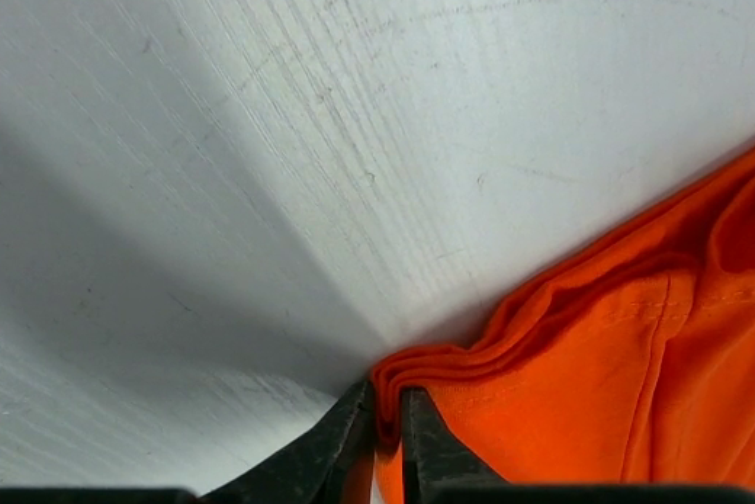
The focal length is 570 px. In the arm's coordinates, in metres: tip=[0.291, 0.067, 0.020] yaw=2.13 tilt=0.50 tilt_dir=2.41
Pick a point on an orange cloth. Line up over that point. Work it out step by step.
Orange cloth: at (670, 355)
Where the gripper would land: (388, 399)
Gap right in the image ≈ 0.098 m
Gap up in the image ≈ -0.020 m (measured in the arm's xy plane; from this camera angle, the point appears above the landing spot)
Image right, in the arm's axes = (cos(yaw), sin(yaw)) = (cos(2.13), sin(2.13)) = (-0.531, 0.848)
Image up, in the arm's axes = (-sin(yaw), cos(yaw)) = (-0.848, -0.531)
Move = gap right × image right + gap up × image up = 0.098 × (-0.531, 0.848) + (-0.020) × (-0.848, -0.531) = (-0.035, 0.094) m
Target = tip + move = (0.291, 0.067) + (-0.035, 0.094) = (0.256, 0.161) m
Distance to move = √((-0.035)² + 0.094²) = 0.100 m
Lined up before moving (within 0.02 m)? 0.100 ≥ 0.02, so no
